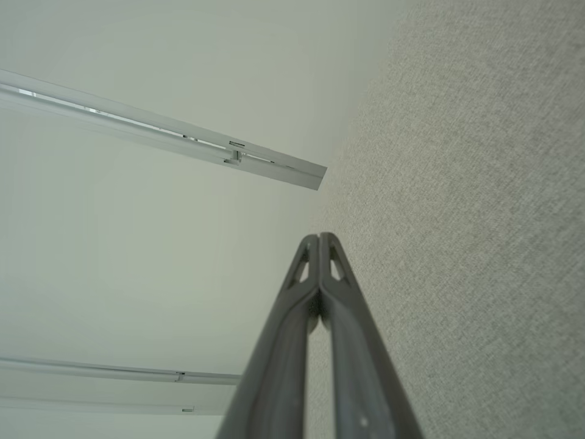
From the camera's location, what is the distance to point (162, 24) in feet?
1.681

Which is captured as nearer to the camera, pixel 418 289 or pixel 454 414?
pixel 454 414

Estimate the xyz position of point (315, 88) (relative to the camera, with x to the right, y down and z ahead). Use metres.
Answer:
(0.047, -0.265, 0.602)

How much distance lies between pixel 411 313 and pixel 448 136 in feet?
0.414

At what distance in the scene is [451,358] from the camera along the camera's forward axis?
166 millimetres

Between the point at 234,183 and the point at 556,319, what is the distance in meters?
0.634

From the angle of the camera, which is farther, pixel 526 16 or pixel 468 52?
pixel 468 52

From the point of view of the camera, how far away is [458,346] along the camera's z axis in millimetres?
163

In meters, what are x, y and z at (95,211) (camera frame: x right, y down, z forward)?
(-0.430, -0.017, 0.672)

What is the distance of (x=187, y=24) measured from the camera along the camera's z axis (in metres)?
0.518

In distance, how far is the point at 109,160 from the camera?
0.624 meters

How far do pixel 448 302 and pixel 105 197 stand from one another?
2.297 ft

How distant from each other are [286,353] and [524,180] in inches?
6.03

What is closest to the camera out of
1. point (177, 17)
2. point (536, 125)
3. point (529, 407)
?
point (529, 407)

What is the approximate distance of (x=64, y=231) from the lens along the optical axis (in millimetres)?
679

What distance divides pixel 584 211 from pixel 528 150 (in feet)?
0.140

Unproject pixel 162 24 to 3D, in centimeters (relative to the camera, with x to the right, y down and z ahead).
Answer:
(-22.2, -33.2, 51.3)

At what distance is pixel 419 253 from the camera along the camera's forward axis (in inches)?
8.14

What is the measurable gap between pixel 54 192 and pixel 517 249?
0.781 meters

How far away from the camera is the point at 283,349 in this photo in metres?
0.063

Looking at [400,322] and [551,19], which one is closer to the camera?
[551,19]

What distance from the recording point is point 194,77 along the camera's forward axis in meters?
0.562

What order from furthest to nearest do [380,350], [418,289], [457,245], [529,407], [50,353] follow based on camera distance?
1. [50,353]
2. [418,289]
3. [457,245]
4. [529,407]
5. [380,350]
